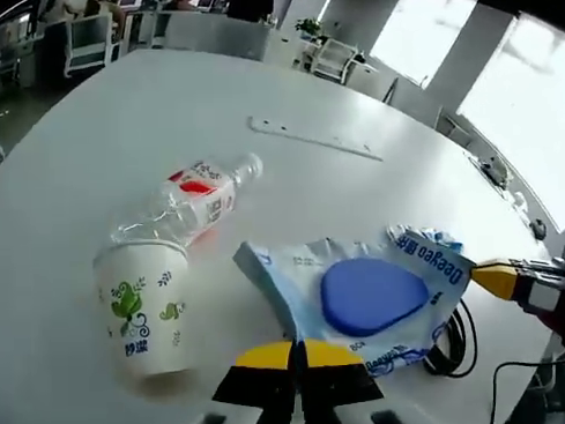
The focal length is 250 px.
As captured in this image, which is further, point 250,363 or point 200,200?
point 200,200

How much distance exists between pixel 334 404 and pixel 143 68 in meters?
0.769

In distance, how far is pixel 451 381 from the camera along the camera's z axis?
0.586 feet

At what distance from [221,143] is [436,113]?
1.565m

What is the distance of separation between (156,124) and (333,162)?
0.987ft

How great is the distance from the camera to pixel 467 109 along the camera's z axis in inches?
79.05

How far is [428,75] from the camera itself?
2497mm

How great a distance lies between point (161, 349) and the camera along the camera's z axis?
4.19 inches

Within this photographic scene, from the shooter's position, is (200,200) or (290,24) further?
(290,24)

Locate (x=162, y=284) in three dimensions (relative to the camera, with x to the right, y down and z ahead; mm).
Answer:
(-72, 42, 129)

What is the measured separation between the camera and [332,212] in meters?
0.312

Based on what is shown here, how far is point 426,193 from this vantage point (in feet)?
1.544

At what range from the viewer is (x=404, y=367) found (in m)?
0.185

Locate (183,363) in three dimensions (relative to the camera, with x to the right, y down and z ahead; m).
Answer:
(-0.058, 0.083, 0.110)

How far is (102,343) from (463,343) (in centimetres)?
38.3

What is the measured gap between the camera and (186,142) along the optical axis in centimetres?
32.3

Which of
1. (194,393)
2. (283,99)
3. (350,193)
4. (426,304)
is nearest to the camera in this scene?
(194,393)

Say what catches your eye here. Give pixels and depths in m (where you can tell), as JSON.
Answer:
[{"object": "tabletop", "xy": [72, 178]}, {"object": "wipes pack", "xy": [366, 299], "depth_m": 0.151}]
